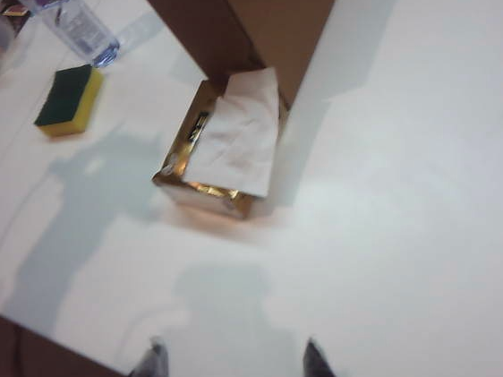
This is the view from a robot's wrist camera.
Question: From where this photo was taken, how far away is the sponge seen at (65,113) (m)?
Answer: 0.589m

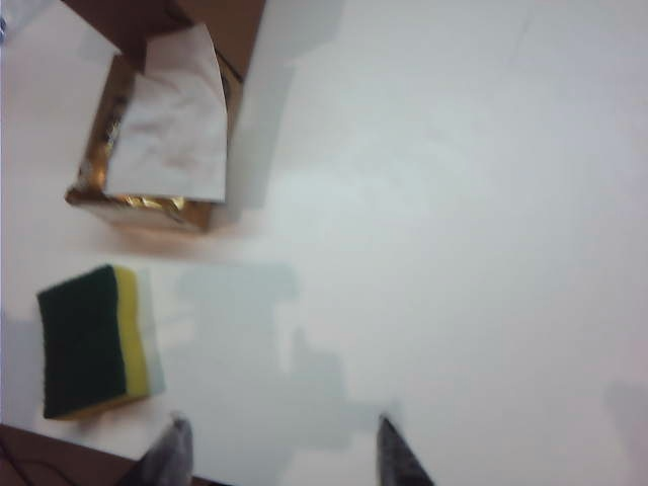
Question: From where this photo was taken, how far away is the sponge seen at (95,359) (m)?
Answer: 0.340m

